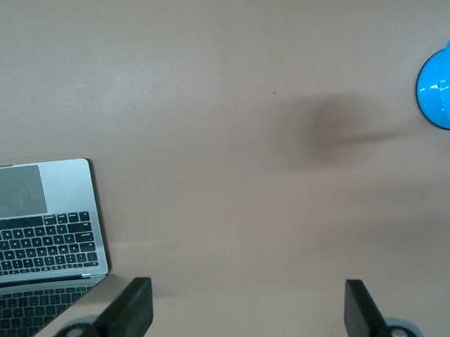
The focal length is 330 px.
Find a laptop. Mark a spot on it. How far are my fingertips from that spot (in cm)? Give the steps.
Where the fingertips would meet: pixel (251, 286), depth ≈ 16.4 cm
Laptop: pixel (53, 250), depth ≈ 57.8 cm
Ahead = object depth - fingertip depth = 57.8 - 16.4 = 41.4 cm
Right of the fingertips ≈ -38.0 cm
Down from the fingertips ≈ 9.0 cm
Total distance = √(ahead² + right² + down²) = √(41.4² + (-38.0)² + 9.0²) = 56.9 cm
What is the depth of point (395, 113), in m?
0.561
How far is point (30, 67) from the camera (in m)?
0.539
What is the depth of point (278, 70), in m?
0.547
